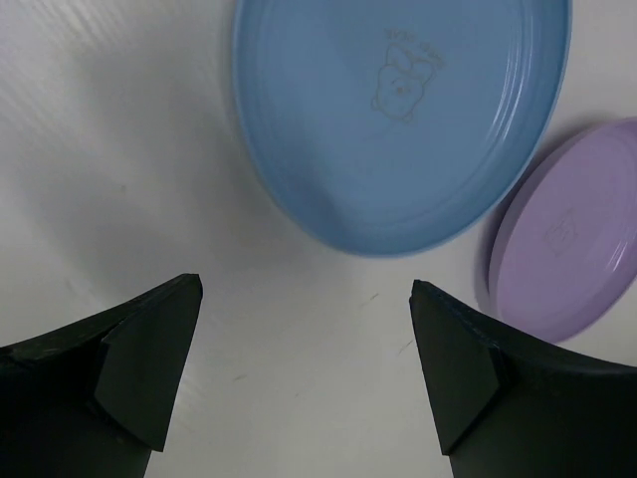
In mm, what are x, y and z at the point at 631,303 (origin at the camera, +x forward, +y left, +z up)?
(441, -357, -69)

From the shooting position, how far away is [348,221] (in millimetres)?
227

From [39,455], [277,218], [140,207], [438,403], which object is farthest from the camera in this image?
[277,218]

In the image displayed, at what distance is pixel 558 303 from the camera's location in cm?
36.4

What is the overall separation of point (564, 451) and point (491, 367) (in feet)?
0.068

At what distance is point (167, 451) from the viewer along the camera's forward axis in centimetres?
25.2

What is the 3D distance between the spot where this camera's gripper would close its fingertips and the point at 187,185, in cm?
8.7

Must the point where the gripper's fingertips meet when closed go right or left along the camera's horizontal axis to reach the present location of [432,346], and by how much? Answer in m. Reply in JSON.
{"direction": "right", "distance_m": 0.041}

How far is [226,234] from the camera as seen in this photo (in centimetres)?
21.2

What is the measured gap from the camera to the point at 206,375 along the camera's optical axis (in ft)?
0.794

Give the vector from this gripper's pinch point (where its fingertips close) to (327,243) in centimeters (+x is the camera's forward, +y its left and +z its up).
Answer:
(6.2, -1.1, 1.6)

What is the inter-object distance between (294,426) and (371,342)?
3.38 inches

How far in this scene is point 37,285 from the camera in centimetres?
18.4

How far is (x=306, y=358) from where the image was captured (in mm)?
270

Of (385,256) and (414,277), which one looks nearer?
(385,256)

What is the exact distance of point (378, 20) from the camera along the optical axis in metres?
0.197

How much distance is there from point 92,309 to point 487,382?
191mm

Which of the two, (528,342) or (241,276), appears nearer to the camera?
(528,342)

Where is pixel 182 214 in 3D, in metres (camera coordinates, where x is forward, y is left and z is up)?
(0.199, 0.069, 0.014)

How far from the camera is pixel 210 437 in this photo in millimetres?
262

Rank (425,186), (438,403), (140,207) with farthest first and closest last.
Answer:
(425,186), (140,207), (438,403)

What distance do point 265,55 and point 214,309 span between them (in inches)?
5.44

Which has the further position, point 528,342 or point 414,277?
point 414,277

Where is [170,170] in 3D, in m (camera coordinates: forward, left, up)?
(0.188, 0.071, 0.035)

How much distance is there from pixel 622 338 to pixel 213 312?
1.623ft

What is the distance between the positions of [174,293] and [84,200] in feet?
0.291

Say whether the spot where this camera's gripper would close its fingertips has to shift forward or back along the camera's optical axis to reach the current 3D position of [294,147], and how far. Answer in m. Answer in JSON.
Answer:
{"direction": "forward", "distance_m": 0.053}
